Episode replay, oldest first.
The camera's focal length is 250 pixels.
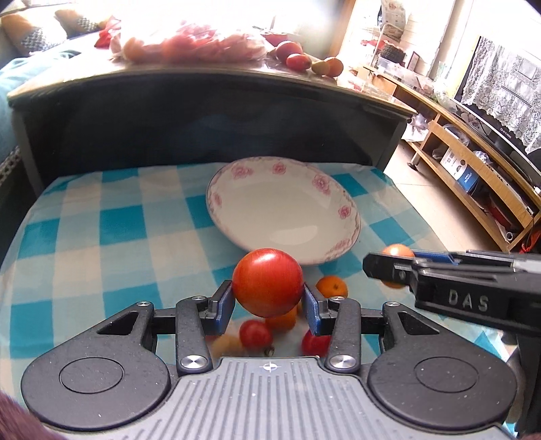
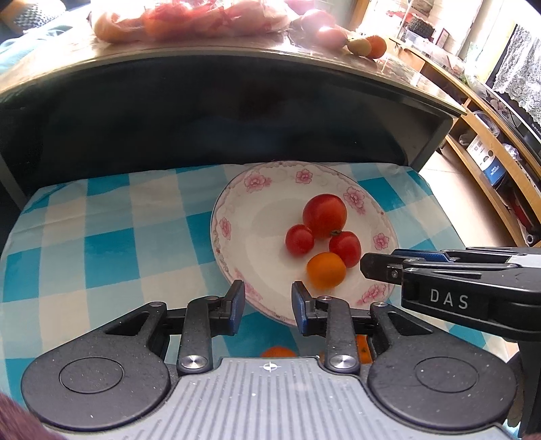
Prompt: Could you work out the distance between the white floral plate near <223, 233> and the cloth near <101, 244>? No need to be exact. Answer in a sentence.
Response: Measured in 3D, the distance from the white floral plate near <223, 233> to the cloth near <101, 244> is 12 cm.

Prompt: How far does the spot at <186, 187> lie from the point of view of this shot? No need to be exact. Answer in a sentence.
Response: Relative to the camera, the spot at <186, 187> sits at a depth of 26 cm.

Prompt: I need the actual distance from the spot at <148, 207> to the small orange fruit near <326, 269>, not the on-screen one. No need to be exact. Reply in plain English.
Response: Straight-line distance, the spot at <148, 207> to the small orange fruit near <326, 269>: 18 cm.

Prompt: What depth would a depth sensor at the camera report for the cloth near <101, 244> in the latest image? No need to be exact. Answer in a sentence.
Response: The camera is separated from the cloth near <101, 244> in the latest image by 20 cm.

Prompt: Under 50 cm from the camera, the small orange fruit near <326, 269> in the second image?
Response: Yep

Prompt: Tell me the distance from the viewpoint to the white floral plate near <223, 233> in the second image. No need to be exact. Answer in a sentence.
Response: From the lens, the white floral plate near <223, 233> in the second image is about 21 cm away.

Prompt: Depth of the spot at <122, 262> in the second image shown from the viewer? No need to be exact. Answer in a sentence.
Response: The distance between the lens and the spot at <122, 262> in the second image shown is 20 cm.

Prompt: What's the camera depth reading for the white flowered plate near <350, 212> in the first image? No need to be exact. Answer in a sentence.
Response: Measured from the camera, the white flowered plate near <350, 212> in the first image is 30 cm away.

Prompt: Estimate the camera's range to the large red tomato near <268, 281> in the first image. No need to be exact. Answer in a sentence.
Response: The photo places the large red tomato near <268, 281> in the first image at a depth of 13 cm.

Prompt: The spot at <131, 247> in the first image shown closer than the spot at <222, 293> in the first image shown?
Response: Nope

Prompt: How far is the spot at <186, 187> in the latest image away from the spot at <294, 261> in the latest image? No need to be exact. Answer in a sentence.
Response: The vector from the spot at <186, 187> in the latest image to the spot at <294, 261> in the latest image has a length of 14 cm.

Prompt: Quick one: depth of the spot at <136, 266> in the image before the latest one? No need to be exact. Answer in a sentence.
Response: From where the picture was taken, the spot at <136, 266> in the image before the latest one is about 22 cm away.

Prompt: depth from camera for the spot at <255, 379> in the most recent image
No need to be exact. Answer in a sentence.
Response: The distance from the camera to the spot at <255, 379> in the most recent image is 6 cm.

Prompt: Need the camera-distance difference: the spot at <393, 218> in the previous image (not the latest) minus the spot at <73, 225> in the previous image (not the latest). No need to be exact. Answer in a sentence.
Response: Relative to the spot at <73, 225> in the previous image (not the latest), the spot at <393, 218> in the previous image (not the latest) is further back by 13 cm.

